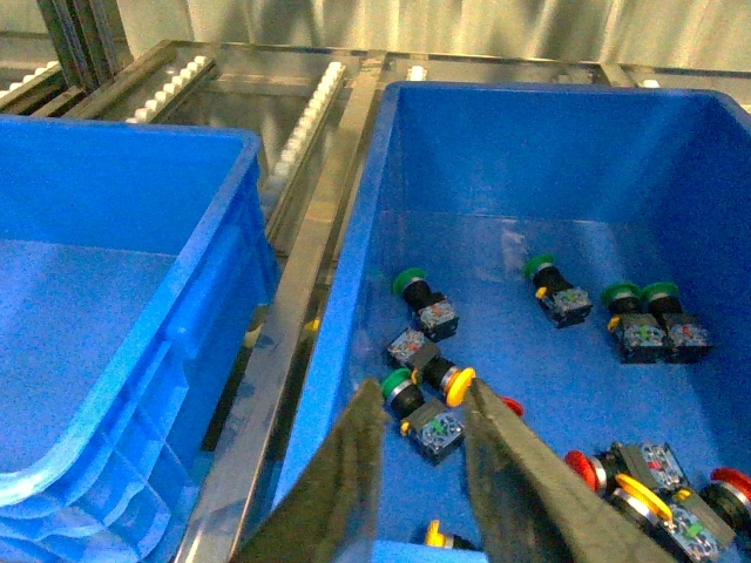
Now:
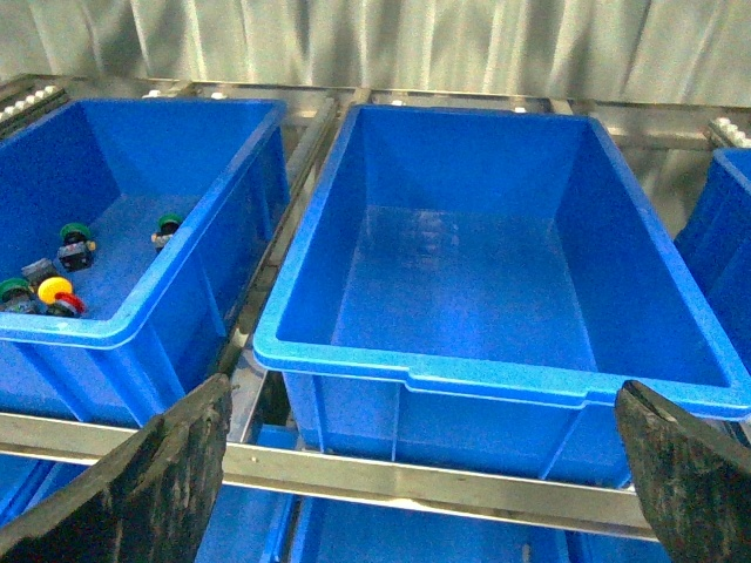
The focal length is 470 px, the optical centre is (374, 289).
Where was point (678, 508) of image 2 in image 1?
on the gripper
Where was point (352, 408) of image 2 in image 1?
hidden
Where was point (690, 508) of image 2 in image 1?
on the gripper
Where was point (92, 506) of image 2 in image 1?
on the gripper
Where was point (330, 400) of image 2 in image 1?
hidden
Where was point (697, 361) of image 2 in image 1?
out of view
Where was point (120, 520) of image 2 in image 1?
on the gripper
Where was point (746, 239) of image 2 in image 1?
out of view
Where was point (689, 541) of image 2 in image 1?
on the gripper
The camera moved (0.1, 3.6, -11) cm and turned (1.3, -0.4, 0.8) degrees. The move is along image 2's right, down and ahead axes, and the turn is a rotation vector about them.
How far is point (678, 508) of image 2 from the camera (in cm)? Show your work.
Match in image 1: it moves with the camera, so can't triangulate
Depth by eye ≈ 8.2 cm
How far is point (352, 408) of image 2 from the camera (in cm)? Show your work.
Match in image 1: hidden, so can't triangulate
Depth by eye ≈ 37.9 cm
